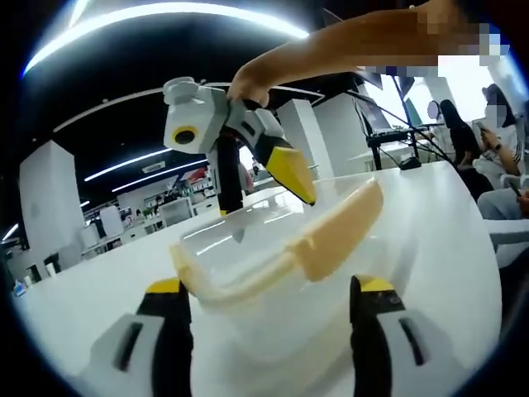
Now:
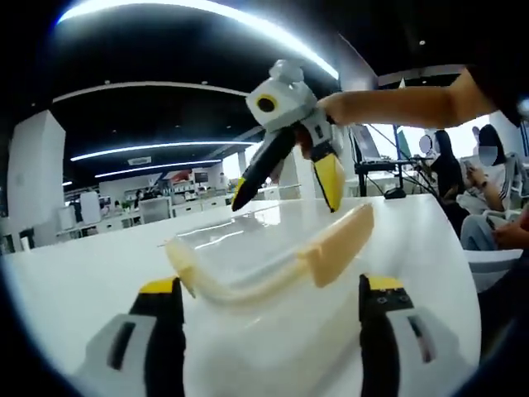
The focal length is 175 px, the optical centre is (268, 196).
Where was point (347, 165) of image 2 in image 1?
[358, 140]
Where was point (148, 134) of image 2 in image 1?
[157, 140]
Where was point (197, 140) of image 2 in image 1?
hidden
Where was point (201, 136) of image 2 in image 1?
hidden
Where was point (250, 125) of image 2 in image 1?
hidden
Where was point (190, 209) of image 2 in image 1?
[211, 205]
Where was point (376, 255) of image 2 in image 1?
[394, 232]
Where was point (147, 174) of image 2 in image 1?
[163, 178]
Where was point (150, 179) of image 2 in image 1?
[167, 182]
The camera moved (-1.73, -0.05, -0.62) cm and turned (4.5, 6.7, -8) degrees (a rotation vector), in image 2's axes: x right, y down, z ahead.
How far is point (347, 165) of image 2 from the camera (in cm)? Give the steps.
In image 1: (358, 140)
Lens distortion: too large to triangulate
Depth by eye ≈ 457.6 cm
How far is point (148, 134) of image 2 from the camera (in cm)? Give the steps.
In image 1: (157, 140)
Lens distortion: too large to triangulate
Depth by eye ≈ 345.8 cm
